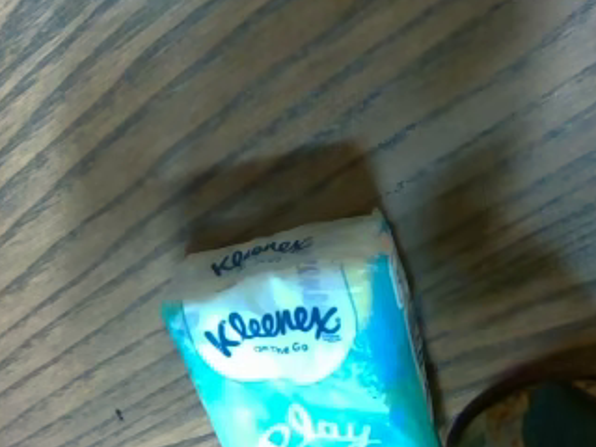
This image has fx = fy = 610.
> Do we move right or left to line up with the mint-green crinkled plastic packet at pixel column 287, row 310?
right
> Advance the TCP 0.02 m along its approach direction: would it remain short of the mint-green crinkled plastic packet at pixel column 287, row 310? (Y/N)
Y
